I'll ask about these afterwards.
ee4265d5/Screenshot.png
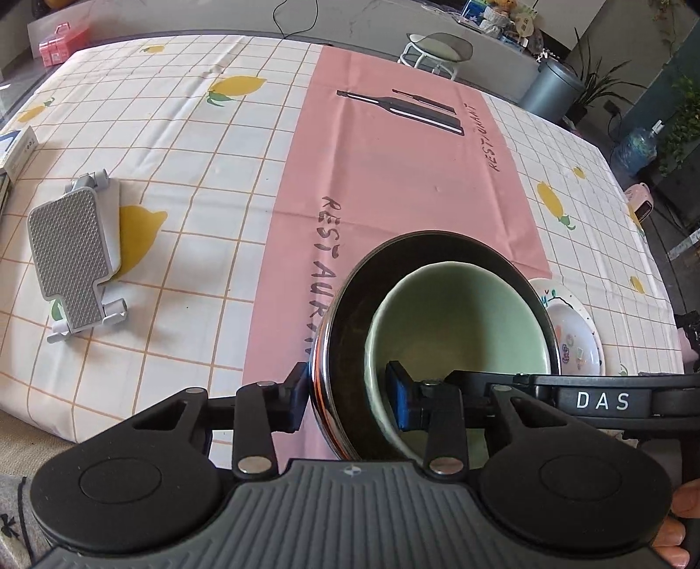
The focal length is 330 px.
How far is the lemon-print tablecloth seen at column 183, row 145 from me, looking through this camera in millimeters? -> about 269 millimetres
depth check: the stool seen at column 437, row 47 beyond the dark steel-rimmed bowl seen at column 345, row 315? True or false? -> true
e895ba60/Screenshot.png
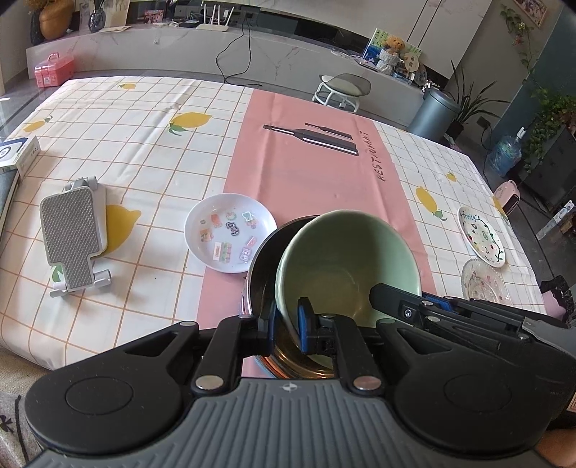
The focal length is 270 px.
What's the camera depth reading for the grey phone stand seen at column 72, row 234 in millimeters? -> about 191 millimetres
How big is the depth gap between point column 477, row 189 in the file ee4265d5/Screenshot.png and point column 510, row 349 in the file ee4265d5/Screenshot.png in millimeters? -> about 187 millimetres
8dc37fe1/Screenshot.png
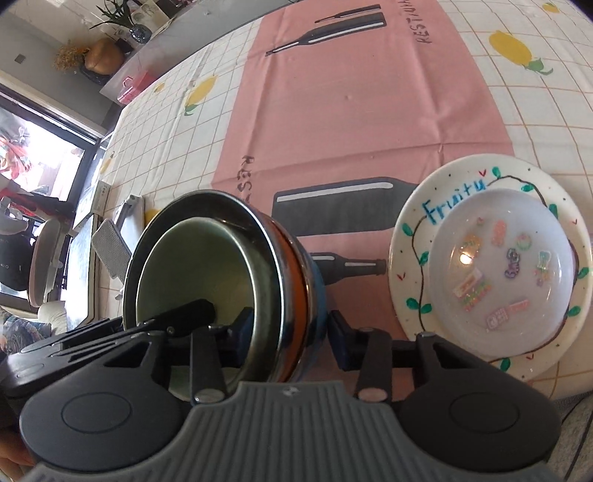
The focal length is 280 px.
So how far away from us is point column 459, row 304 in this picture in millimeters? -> about 142 millimetres
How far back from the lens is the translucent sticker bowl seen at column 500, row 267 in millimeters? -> about 133 millimetres
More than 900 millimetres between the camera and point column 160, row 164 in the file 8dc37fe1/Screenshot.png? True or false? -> false
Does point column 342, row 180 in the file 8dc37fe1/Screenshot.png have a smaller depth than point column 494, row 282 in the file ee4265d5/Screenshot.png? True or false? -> false
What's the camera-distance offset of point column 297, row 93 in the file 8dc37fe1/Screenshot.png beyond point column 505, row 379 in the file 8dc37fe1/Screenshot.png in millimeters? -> about 222 millimetres
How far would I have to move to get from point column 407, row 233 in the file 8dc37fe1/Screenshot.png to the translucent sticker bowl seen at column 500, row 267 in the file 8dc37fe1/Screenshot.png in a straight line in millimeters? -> about 65 millimetres
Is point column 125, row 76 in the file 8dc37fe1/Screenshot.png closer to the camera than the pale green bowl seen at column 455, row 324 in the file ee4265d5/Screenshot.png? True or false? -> false
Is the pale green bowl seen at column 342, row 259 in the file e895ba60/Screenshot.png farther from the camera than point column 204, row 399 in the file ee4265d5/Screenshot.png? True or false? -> true
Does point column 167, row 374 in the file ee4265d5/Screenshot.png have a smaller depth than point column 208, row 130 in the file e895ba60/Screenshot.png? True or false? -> true
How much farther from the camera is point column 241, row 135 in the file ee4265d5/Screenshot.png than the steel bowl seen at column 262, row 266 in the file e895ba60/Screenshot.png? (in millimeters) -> 125 millimetres
